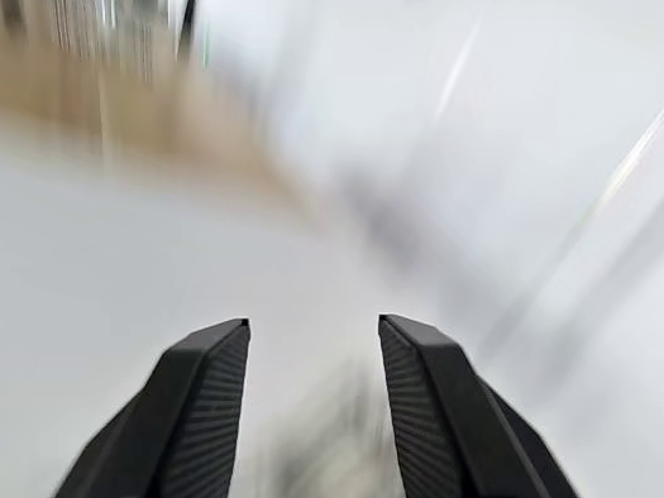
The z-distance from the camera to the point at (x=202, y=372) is 6.8 cm.
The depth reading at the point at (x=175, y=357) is 7.2 cm.
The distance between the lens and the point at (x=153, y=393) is 6.3 cm.
